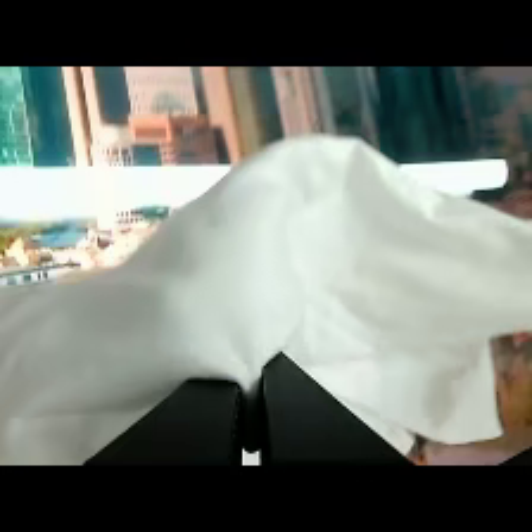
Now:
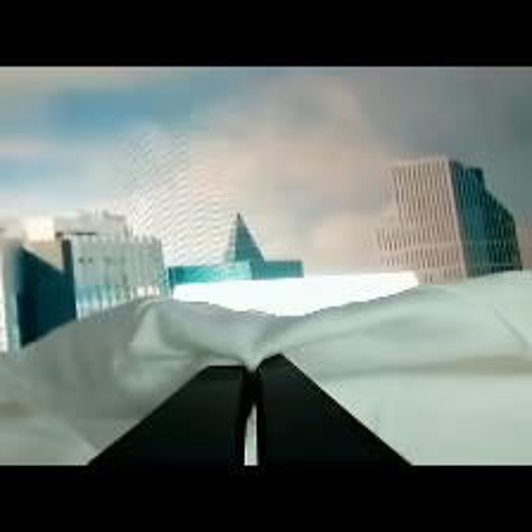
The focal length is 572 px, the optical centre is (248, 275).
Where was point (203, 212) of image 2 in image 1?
out of view
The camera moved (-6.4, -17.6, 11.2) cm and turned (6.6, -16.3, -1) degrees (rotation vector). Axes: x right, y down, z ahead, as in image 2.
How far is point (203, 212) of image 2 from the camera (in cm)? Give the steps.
Match in image 1: out of view, so can't triangulate
Estimated depth ≈ 28.9 cm
